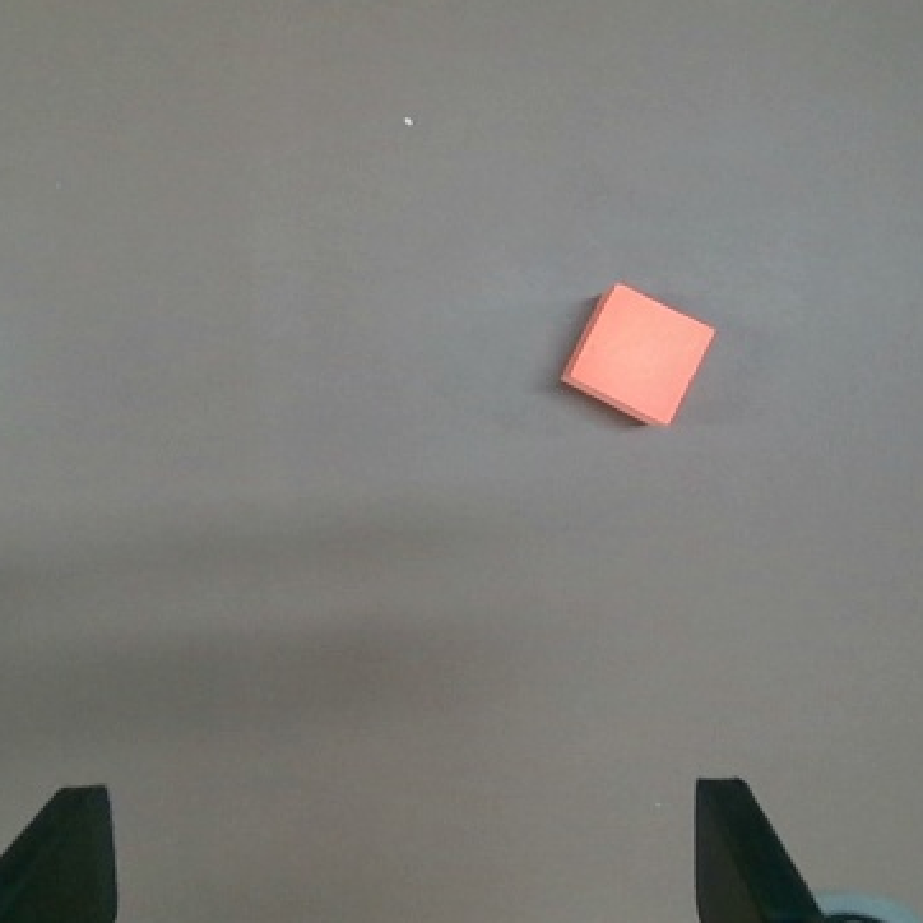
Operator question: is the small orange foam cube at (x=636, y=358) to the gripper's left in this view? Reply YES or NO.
NO

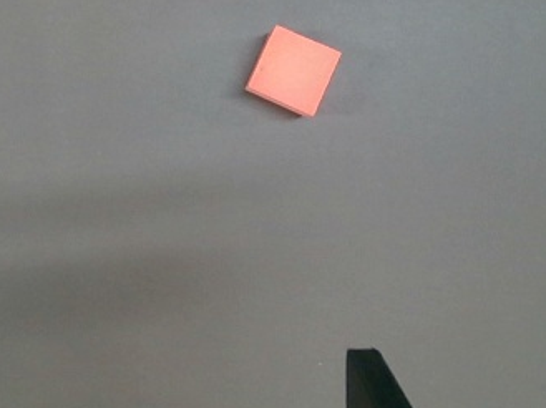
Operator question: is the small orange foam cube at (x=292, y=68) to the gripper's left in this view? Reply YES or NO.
NO

